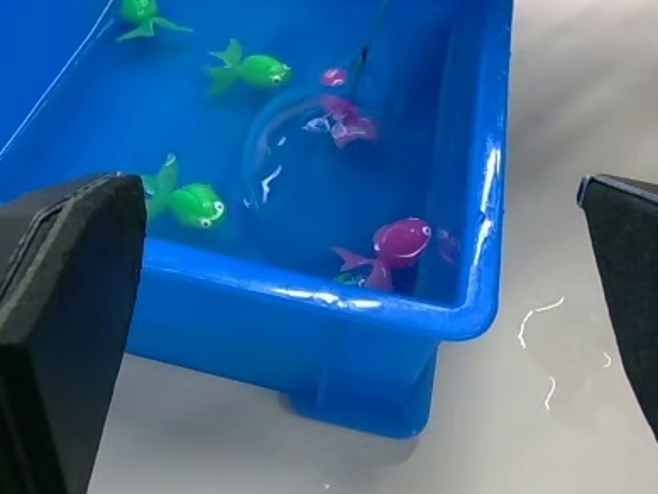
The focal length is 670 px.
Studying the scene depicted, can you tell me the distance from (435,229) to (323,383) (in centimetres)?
6.3

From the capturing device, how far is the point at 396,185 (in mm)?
244

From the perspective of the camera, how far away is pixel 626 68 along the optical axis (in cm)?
32.8

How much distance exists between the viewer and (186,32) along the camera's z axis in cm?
28.8

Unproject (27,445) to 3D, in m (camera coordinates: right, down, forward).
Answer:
(-0.029, 0.019, 0.062)

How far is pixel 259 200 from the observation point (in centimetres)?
23.6

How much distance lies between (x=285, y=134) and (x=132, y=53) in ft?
0.265

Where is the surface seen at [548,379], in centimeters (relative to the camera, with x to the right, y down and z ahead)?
(7.1, 4.3, 21.6)

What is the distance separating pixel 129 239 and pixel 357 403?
0.119 m

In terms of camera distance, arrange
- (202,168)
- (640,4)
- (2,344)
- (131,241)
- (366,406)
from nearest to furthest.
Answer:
(2,344) < (131,241) < (366,406) < (202,168) < (640,4)

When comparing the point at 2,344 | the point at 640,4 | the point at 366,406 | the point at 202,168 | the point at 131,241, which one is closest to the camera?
the point at 2,344

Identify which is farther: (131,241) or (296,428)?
(296,428)

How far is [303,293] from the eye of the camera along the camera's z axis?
0.480ft

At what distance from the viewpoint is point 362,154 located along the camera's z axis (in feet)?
0.823

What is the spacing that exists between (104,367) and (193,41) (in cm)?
23.6

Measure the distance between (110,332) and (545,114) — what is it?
257 millimetres

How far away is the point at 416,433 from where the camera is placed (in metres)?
0.193

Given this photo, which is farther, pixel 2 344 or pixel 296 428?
pixel 296 428

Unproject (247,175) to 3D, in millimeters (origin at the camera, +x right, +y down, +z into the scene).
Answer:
(-30, -26, 243)

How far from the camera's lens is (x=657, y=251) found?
3.13 inches

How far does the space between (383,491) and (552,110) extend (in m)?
0.187

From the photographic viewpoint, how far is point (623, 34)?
1.130 feet
